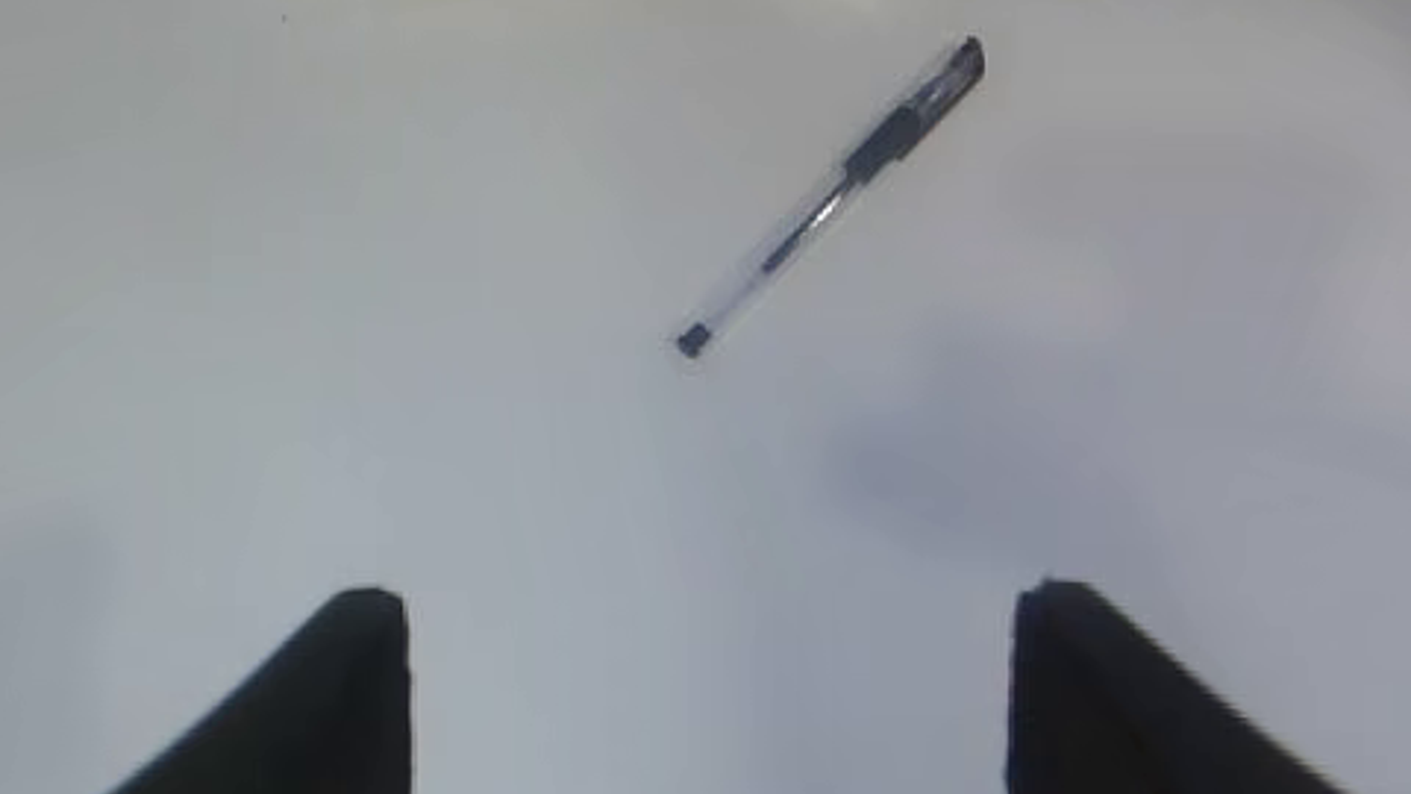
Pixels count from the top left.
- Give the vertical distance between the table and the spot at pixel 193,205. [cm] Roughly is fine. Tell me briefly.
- Its height is 0 cm.
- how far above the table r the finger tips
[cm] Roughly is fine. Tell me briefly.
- The tips are 30 cm up.
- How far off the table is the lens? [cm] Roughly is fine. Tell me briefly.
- It's 42 cm up.
